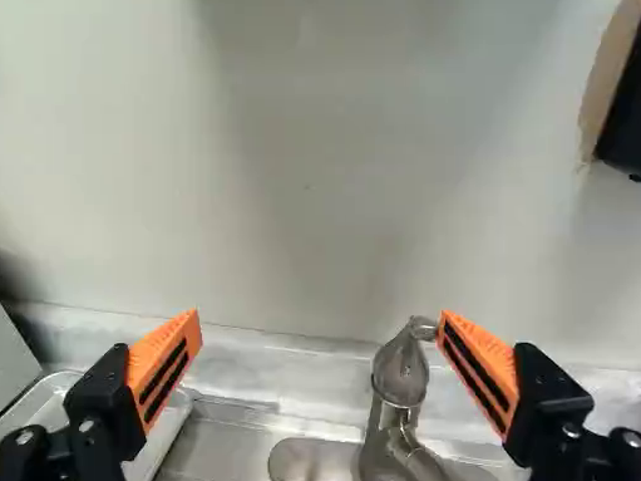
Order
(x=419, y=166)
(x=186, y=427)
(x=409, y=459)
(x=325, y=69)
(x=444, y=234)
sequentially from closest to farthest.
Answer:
(x=409, y=459)
(x=325, y=69)
(x=419, y=166)
(x=444, y=234)
(x=186, y=427)

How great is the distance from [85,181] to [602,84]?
488 mm

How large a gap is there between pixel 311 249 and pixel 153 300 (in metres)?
0.24

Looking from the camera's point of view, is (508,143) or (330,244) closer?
(508,143)

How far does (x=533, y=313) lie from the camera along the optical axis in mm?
322

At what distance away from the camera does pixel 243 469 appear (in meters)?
0.33

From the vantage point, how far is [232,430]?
1.207ft

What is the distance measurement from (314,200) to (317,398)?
0.886ft

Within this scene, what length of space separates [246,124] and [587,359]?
45.8 centimetres

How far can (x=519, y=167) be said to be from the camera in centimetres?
25.6

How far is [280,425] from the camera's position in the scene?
37.5 centimetres

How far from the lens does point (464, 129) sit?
0.25 meters

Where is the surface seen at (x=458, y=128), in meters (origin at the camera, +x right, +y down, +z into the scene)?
(0.115, -0.093, 0.250)

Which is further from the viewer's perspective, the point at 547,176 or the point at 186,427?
the point at 186,427

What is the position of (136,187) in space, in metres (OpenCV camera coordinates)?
(-0.202, -0.058, 0.322)

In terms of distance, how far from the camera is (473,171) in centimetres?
26.4

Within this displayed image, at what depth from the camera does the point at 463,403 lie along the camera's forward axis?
35.3 centimetres

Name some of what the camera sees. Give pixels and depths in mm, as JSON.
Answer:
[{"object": "wall", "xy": [393, 73], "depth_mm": 239}]
